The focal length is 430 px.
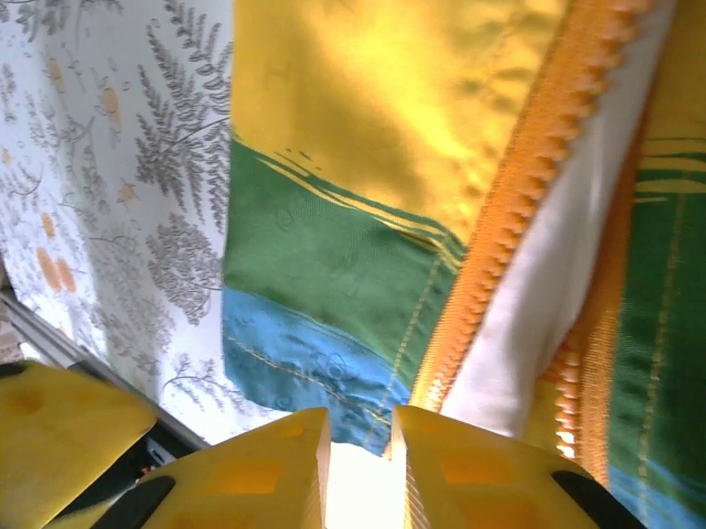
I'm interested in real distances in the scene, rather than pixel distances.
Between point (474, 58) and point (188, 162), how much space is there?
0.441ft

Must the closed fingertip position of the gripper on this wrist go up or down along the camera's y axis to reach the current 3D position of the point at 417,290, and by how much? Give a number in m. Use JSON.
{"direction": "up", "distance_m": 0.029}

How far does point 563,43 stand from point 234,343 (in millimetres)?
138

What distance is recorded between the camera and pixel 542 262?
7.7 centimetres

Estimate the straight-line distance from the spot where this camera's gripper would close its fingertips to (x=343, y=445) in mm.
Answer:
83

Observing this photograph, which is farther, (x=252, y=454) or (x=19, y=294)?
(x=19, y=294)

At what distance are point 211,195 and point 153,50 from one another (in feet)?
0.20

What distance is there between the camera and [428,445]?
7.2 cm

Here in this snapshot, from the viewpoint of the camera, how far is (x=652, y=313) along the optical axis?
70mm

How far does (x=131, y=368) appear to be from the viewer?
300mm

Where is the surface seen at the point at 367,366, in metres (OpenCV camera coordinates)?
(0.003, 0.030, 0.127)

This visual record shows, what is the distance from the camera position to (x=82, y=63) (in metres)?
0.20

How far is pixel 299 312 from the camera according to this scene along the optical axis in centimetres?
13.6

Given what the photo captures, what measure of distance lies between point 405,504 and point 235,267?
0.09 meters

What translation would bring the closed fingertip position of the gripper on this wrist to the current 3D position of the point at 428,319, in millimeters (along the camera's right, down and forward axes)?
(16, -23, 9)

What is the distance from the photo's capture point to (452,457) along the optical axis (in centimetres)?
7.0

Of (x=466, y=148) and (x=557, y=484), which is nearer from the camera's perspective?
(x=557, y=484)

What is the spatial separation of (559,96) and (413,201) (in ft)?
0.12

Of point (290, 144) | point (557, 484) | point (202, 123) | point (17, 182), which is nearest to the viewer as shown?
point (557, 484)

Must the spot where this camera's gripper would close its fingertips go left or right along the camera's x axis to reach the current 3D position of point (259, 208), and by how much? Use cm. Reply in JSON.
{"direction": "left", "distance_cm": 3.0}

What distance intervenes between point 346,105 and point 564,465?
8.0cm

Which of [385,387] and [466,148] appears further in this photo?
[385,387]

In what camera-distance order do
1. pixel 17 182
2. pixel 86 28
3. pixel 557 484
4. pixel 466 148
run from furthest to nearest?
pixel 17 182 > pixel 86 28 > pixel 466 148 > pixel 557 484

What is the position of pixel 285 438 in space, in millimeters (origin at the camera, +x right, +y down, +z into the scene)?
(-13, 31, 76)

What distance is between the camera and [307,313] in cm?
13.5

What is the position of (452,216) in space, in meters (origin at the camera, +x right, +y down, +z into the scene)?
(0.020, -0.010, 0.090)

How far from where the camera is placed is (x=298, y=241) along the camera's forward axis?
0.12 metres
